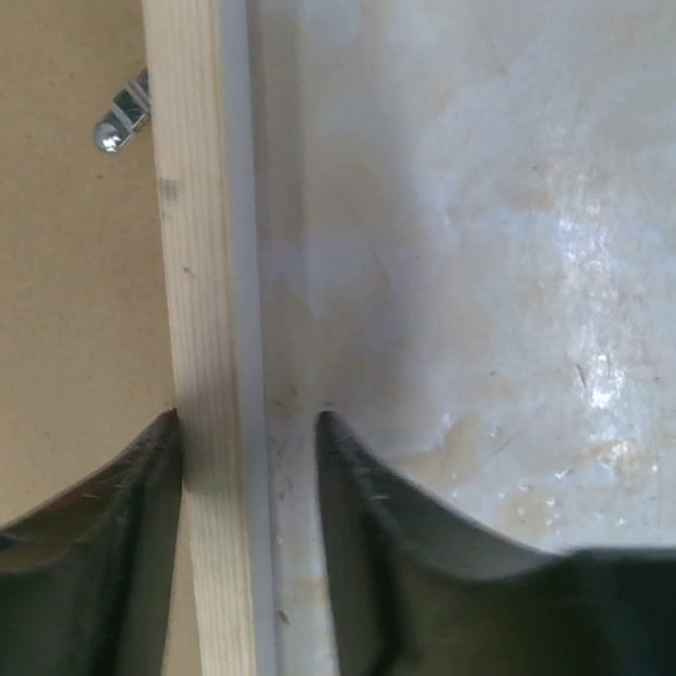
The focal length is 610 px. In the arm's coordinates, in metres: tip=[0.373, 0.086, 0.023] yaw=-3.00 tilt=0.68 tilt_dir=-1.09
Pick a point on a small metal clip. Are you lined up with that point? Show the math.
Small metal clip: pixel (128, 113)
Spot straight below the gripper: (260, 414)
Error right in the image ≈ -0.033 m
Error up in the image ≈ 0.073 m
Image right, in the arm's axes = (cos(yaw), sin(yaw)) = (cos(-3.00), sin(-3.00)) = (-0.990, -0.141)
Image up, in the arm's axes = (-sin(yaw), cos(yaw)) = (0.141, -0.990)
Move = error right × image right + error up × image up = -0.033 × (-0.990, -0.141) + 0.073 × (0.141, -0.990) = (0.043, -0.068) m
Goal = tip + move = (0.373, 0.086) + (0.043, -0.068) = (0.416, 0.018) m
Distance to move = √(0.043² + (-0.068)²) = 0.080 m
Lined up (within 0.02 m)? 0.080 ≥ 0.02, so no
